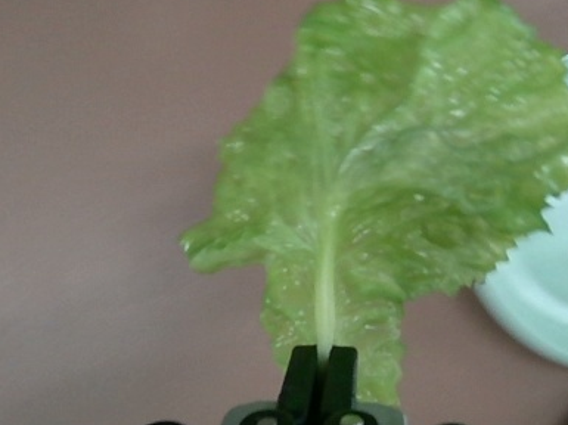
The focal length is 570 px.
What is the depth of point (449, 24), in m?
0.18
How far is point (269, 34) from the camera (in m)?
0.38
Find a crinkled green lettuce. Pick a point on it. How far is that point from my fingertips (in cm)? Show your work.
Where the fingertips would meet: at (322, 401), depth ≈ 16.4 cm
Crinkled green lettuce: at (415, 140), depth ≈ 16.6 cm
Ahead = object depth − fingertip depth = 16.6 − 16.4 = 0.2 cm
Right of the fingertips ≈ 2.7 cm
Down from the fingertips ≈ -7.5 cm
Total distance = √(ahead² + right² + down²) = √(0.2² + 2.7² + (-7.5)²) = 8.0 cm
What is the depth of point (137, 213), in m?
0.37
